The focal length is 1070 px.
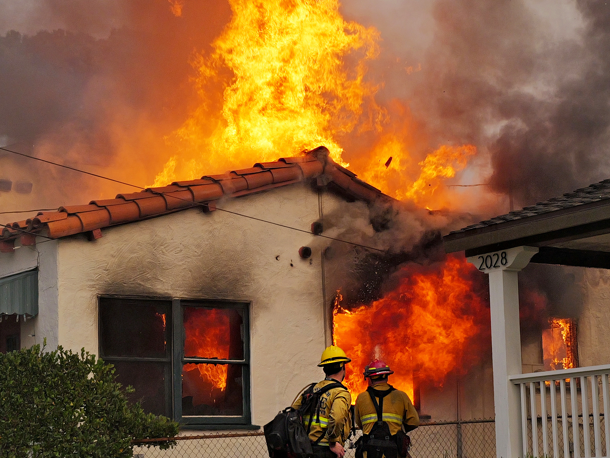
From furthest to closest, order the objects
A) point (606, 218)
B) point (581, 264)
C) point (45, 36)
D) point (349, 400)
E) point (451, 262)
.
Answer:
point (45, 36), point (451, 262), point (581, 264), point (606, 218), point (349, 400)

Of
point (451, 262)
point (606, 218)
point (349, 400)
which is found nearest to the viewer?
point (349, 400)

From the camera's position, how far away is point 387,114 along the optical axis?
1585 cm

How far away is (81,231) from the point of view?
38.1ft

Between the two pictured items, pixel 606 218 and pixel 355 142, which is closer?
pixel 606 218

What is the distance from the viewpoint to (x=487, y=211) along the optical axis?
1493 centimetres

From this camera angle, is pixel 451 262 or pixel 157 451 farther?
pixel 451 262

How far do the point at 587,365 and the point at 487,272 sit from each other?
16.7 feet

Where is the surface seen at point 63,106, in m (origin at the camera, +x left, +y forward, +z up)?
(5.81, 25.85, 2.94)

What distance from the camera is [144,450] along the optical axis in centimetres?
1162

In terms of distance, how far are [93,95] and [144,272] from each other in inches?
546

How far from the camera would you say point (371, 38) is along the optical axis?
16563mm

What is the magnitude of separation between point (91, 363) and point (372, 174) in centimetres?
706

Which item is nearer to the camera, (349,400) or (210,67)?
(349,400)

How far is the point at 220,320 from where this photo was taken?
1283cm

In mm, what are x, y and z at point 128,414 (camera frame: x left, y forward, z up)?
(1494, 9129, -1573)

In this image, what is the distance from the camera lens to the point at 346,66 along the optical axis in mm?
16079

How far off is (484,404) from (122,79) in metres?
12.1

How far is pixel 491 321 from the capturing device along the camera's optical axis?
10.4 meters

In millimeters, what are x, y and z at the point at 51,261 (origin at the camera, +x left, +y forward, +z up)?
(2757, 11707, -353)

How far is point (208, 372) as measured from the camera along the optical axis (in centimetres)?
1262

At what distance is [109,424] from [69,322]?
273cm

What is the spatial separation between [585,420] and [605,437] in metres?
0.23
